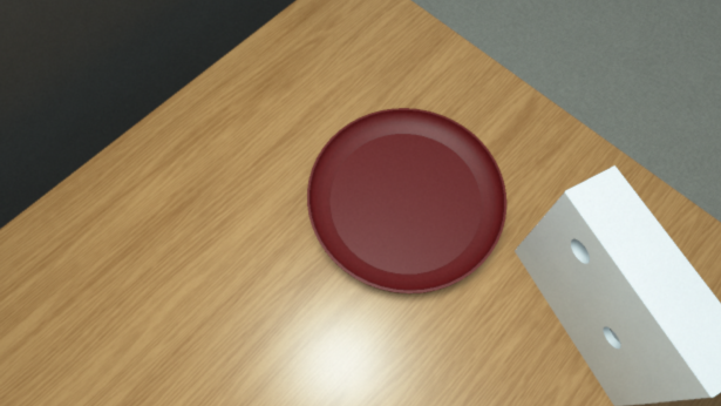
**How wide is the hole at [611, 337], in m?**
0.018

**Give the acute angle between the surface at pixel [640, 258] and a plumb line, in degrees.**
90

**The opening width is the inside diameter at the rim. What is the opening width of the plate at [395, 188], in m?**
0.183

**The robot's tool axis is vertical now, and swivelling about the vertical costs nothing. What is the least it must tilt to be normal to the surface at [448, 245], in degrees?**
0

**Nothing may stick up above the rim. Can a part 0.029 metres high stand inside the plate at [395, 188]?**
no

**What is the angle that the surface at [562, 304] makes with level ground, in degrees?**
90

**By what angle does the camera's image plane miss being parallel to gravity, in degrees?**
68

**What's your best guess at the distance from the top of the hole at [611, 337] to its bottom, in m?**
0.006

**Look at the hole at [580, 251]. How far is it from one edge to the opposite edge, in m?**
0.020

